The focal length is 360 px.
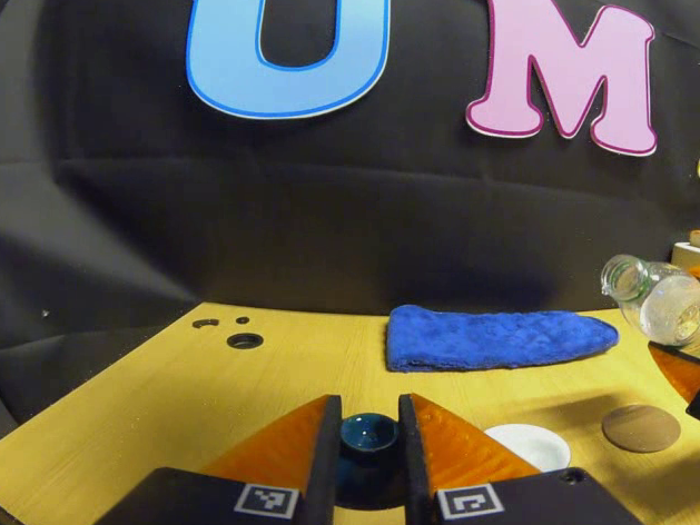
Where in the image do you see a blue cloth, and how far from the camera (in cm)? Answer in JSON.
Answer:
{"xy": [498, 339], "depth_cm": 46.4}

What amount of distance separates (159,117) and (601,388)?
0.716 meters

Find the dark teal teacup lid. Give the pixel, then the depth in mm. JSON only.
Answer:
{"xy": [367, 437], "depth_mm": 122}

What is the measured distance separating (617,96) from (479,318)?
18.35 inches

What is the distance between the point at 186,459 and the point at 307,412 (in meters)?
0.198

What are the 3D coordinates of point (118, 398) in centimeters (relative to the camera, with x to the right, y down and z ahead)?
(-24.6, 17.1, 29.0)

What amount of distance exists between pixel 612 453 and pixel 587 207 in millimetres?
409

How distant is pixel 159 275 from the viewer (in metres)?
0.561

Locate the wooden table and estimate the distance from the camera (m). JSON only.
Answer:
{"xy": [184, 395], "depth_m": 0.331}

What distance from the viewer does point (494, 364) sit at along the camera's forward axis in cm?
41.4

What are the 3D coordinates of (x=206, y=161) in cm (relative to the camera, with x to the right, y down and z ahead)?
(-20.4, -15.6, 44.7)

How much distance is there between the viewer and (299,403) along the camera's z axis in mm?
350

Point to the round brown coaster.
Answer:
(640, 428)

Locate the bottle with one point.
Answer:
(664, 304)

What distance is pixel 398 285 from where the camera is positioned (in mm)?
544

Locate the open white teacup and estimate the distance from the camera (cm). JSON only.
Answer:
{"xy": [529, 446], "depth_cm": 20.6}

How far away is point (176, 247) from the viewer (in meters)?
0.531

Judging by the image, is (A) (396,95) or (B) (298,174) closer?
(A) (396,95)

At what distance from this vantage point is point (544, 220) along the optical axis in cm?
46.8

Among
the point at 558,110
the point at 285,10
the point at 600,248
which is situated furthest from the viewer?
the point at 600,248

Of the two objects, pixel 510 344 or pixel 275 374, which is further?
pixel 510 344

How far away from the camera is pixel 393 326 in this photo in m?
0.508

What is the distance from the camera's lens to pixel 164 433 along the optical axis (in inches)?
10.17
